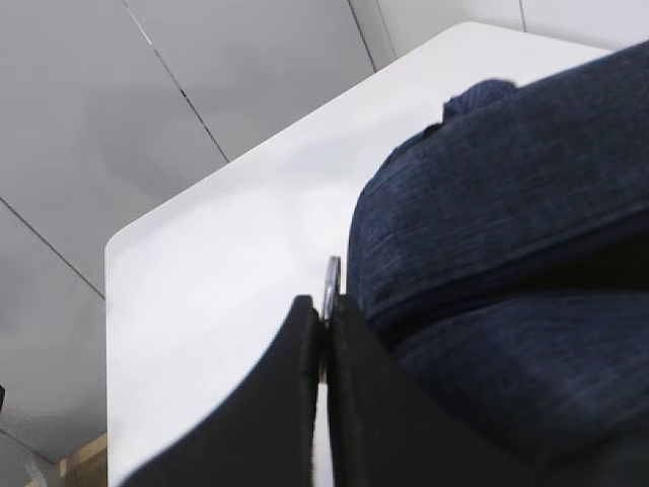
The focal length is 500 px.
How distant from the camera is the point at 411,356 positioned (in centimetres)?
13.0

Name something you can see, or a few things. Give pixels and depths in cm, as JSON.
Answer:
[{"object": "bag fabric", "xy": [527, 254], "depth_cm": 13.1}]

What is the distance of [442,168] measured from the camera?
15.0cm

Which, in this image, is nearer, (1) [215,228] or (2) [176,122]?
(1) [215,228]

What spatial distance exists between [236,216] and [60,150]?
45.4cm

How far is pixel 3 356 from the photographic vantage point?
101.4 centimetres

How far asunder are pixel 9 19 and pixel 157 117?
264mm

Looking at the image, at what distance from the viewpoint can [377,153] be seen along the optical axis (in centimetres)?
58.4

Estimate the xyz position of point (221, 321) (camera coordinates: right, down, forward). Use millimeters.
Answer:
(-101, 93, 481)

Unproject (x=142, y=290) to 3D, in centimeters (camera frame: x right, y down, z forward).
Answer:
(-21.7, 7.8, 58.9)

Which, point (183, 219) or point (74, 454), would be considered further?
point (74, 454)

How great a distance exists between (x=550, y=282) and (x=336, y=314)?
60 millimetres

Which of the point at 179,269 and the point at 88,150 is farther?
the point at 88,150

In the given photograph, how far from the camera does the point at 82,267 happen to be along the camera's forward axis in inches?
39.01

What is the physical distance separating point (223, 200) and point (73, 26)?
16.65 inches

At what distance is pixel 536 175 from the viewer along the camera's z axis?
0.138 metres

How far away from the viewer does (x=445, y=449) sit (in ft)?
0.206

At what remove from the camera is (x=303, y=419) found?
0.234 feet
